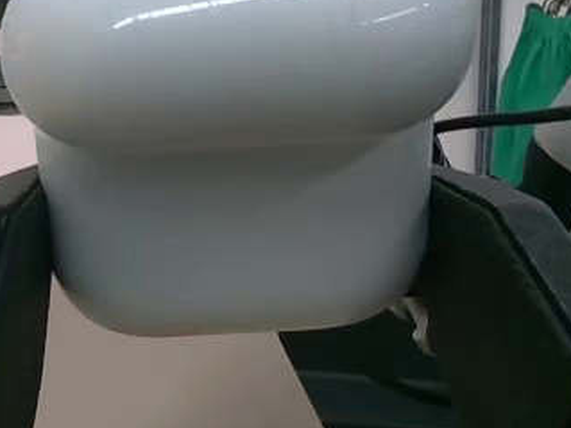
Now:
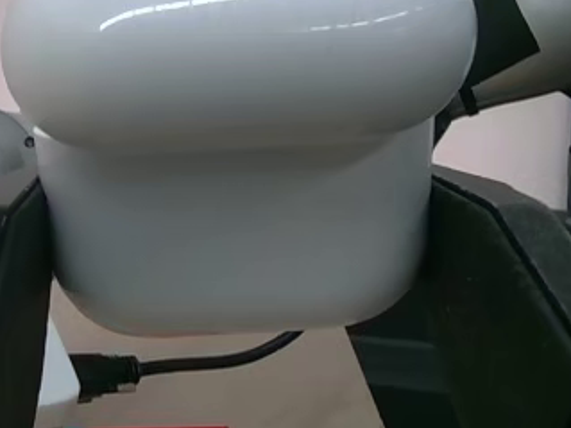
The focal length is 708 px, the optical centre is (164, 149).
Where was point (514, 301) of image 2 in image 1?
on the gripper
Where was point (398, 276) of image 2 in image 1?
on the gripper
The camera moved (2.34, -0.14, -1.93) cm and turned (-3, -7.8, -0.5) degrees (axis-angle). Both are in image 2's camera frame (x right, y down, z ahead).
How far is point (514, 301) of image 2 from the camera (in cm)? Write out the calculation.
In image 1: it moves with the camera, so can't triangulate
Depth by eye: about 6.8 cm
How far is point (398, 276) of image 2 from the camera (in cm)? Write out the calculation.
In image 1: it moves with the camera, so can't triangulate
Depth by eye: about 9.0 cm
